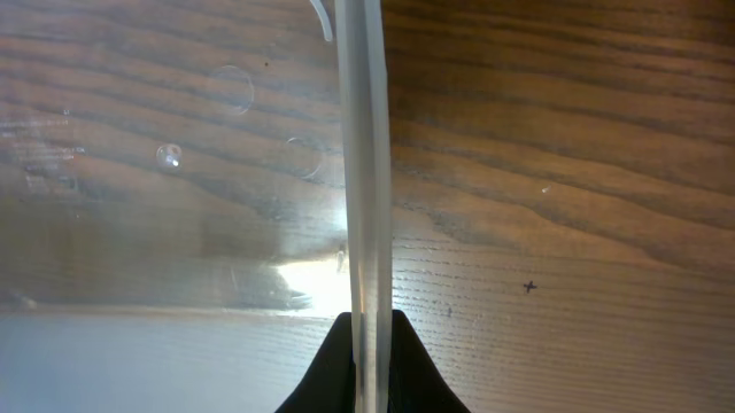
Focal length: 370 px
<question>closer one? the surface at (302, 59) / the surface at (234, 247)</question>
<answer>The surface at (302, 59)</answer>
